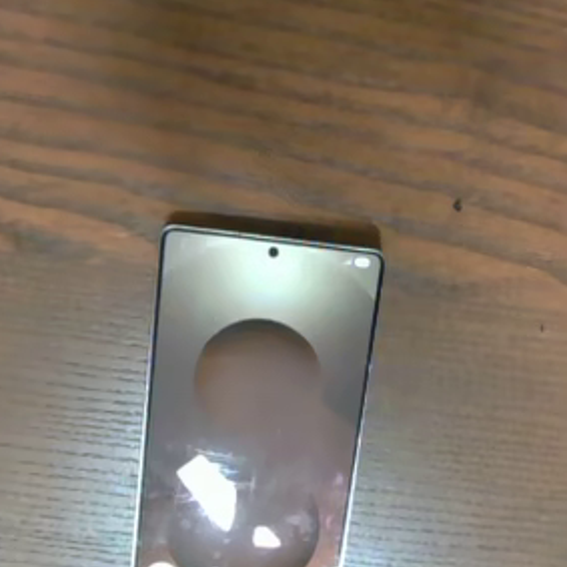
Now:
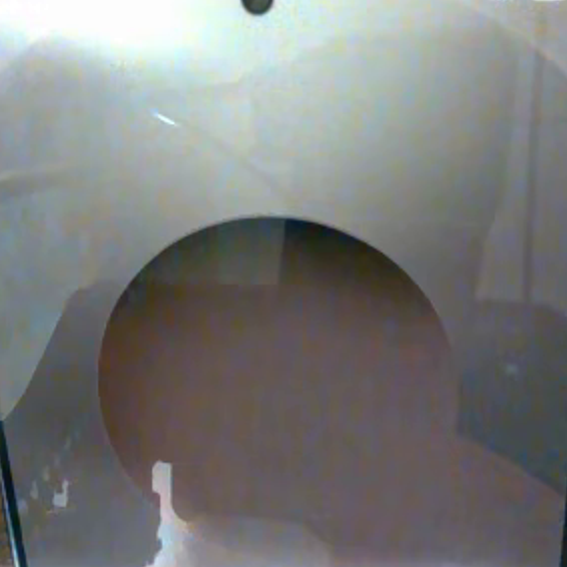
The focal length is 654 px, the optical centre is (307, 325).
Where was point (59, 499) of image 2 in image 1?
[167, 415]
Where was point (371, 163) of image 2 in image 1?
[302, 307]
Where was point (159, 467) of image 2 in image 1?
[209, 405]
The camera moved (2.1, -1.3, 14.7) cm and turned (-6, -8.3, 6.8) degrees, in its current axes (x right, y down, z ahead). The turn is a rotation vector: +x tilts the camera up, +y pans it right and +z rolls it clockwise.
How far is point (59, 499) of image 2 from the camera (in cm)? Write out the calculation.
Match in image 1: (167, 415)
Lens distortion: small
Without the rotation = (167, 415) rotated by (6, 8.3, -6.8) degrees = (272, 355)
Parallax in x = 272 − 59 = 213 px
Pixels from centre = 272 − 307 = -35 px
Depth = (focal length × move right − pixels from centre × move ahead) ÷ parallax = (654 × 2.1 − (-35) × 14.7) ÷ 213 = (1373.4 − (-514.5)) ÷ 213 = 1887.9 ÷ 213 = 8.9 cm
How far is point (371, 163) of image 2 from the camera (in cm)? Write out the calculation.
Match in image 1: (302, 307)
Lens distortion: small
Without the rotation = (302, 307) rotated by (6, 8.3, -6.8) degrees = (391, 233)
Parallax in y = 233 − 163 = 70 px
Pixels from centre = 233 − 325 = -92 px
Depth = (focal length × move down − pixels from centre × move ahead) ÷ parallax = (654 × (-1.3) − (-92) × 14.7) ÷ 70 = (-850.2 − (-1352.4)) ÷ 70 = 502.2 ÷ 70 = 7.2 cm
